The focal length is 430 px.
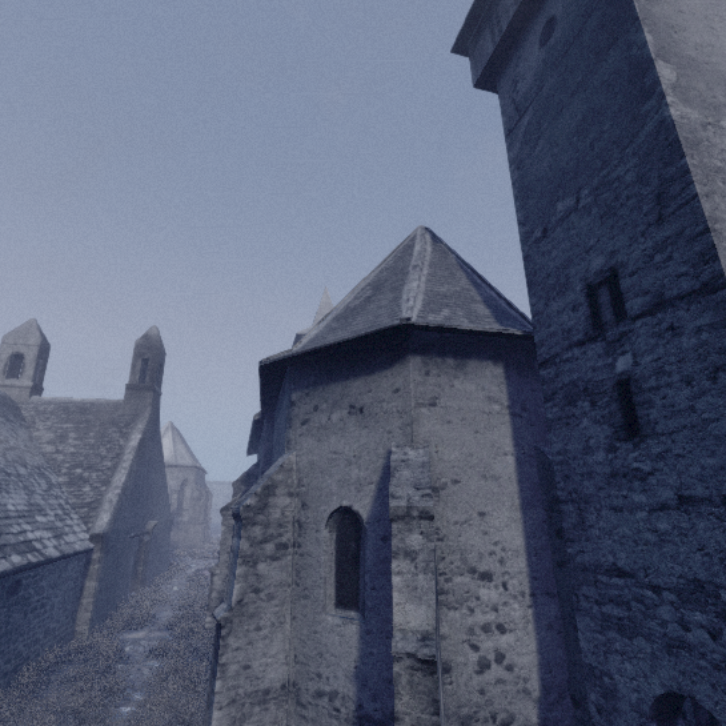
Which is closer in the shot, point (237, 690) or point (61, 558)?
point (237, 690)

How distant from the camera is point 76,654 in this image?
1157 cm

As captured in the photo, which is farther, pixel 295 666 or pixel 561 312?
pixel 295 666

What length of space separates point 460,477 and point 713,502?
368 centimetres

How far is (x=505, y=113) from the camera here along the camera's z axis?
970 cm

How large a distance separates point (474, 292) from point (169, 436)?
134ft

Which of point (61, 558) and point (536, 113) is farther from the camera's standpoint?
point (61, 558)

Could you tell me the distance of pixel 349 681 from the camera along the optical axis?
7304 mm

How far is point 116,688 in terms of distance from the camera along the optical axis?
9399 mm

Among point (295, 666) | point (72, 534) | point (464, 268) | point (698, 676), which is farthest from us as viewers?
point (72, 534)

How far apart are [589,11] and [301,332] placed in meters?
24.3

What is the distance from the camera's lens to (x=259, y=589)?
809 centimetres

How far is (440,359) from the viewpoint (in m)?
8.36

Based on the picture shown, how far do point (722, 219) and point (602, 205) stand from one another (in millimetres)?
1774

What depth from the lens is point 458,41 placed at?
10899 millimetres

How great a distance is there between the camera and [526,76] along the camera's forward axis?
29.5ft

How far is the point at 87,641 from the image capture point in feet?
39.5

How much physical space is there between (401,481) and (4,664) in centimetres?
989

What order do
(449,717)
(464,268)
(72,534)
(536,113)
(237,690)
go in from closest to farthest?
(449,717), (237,690), (536,113), (464,268), (72,534)

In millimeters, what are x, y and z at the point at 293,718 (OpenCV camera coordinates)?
(-1275, 6558, 7779)

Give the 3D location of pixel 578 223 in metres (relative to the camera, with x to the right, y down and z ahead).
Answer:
(3.61, -2.33, 7.19)

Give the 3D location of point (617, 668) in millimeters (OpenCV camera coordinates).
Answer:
(3490, 4192, 5837)

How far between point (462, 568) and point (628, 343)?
4455mm
